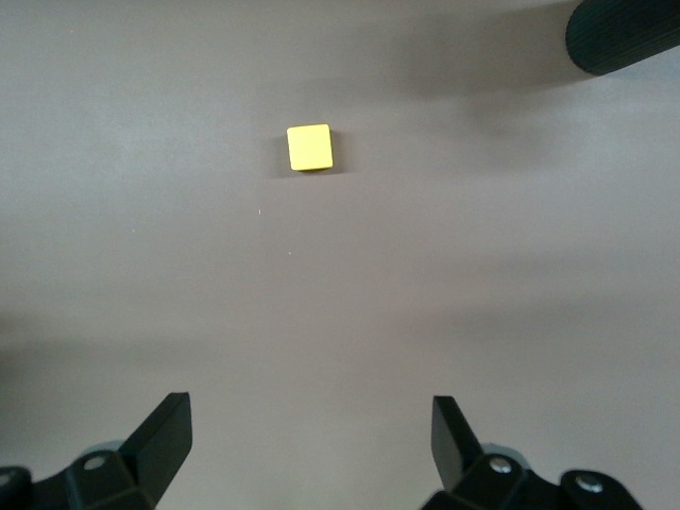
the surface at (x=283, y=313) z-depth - 57.5 cm
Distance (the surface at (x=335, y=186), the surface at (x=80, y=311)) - 39.8 cm
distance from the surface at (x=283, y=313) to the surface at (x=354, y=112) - 28.7 cm
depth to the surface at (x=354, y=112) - 52.6 cm
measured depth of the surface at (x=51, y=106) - 52.2 cm
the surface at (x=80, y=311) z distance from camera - 57.3 cm
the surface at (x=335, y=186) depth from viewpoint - 54.3 cm
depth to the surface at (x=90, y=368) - 58.9 cm
